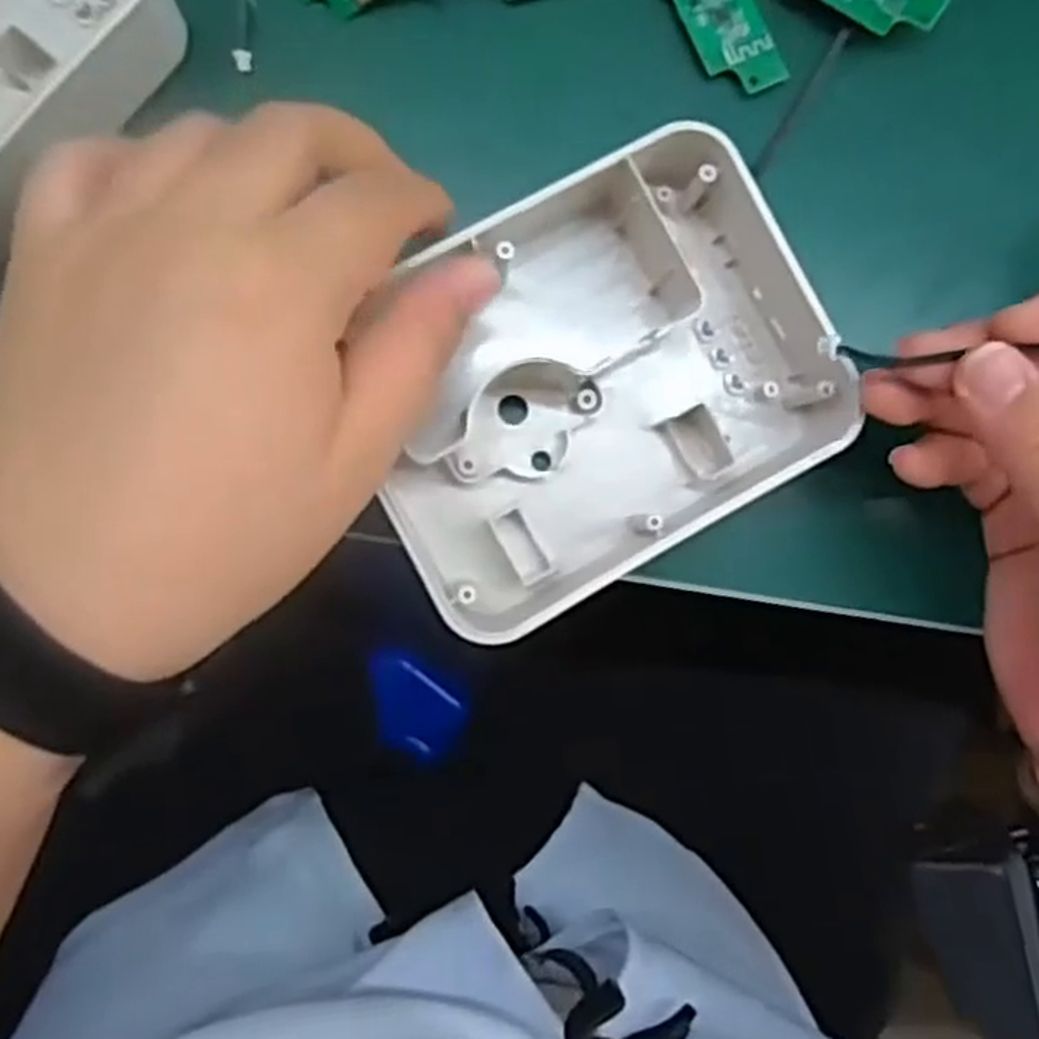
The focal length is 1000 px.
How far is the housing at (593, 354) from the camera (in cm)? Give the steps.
Endpoints: (379, 501), (804, 274)
Real span ≈ 13.6 cm
Span in the image = √((804 - 379)² + (501 - 274)²) = 482 px
Depth = focal length × real span / span in the image = 1000 × 13.6 / 482 = 28.2 cm
